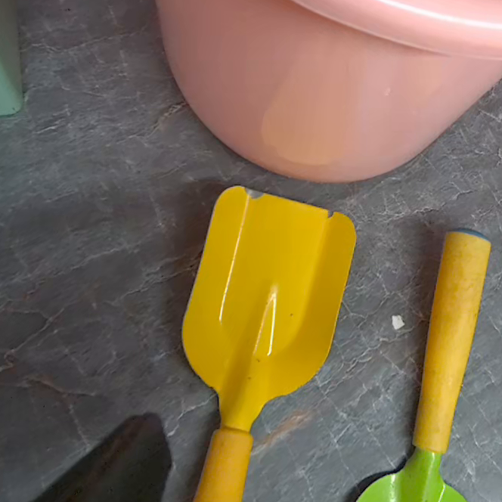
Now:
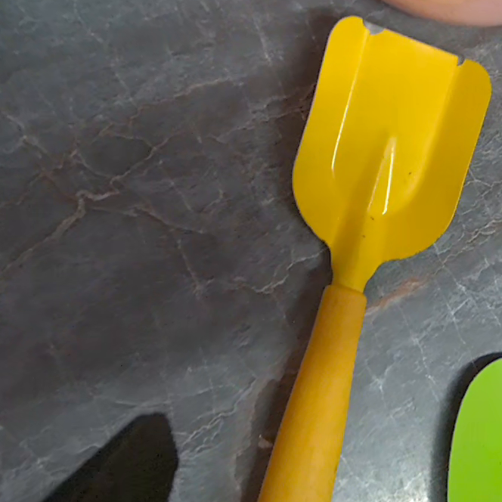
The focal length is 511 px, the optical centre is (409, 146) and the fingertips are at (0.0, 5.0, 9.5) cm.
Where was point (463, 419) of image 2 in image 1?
out of view
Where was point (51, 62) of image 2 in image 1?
out of view
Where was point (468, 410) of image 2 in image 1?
out of view
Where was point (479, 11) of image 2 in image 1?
[346, 169]
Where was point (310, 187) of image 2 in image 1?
[199, 340]
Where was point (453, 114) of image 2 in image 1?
[325, 260]
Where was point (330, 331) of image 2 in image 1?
[217, 474]
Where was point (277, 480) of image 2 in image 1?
out of view
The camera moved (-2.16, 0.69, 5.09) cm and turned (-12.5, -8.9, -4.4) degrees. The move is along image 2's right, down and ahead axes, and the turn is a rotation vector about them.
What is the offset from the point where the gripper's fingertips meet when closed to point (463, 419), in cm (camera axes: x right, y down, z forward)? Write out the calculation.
In image 1: out of view, so can't triangulate
Estimated depth ~ 20.5 cm
Right of the camera ~ 2.2 cm
Down from the camera ~ 10.2 cm
From the fingertips = (right, down, depth) - fingertips = (2.2, 10.2, 20.5) - (0.0, 5.0, 9.5) = (2.2, 5.2, 11.0) cm
Between the fingers? no
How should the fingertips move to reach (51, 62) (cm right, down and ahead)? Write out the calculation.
In image 1: out of view, so can't triangulate
Estimated depth ~ 19.9 cm
Right of the camera ~ -14.0 cm
Down from the camera ~ -3.1 cm
From the fingertips = (right, down, depth) - fingertips = (-14.0, -3.1, 19.9) - (0.0, 5.0, 9.5) = (-14.0, -8.1, 10.4) cm
Between the fingers? no
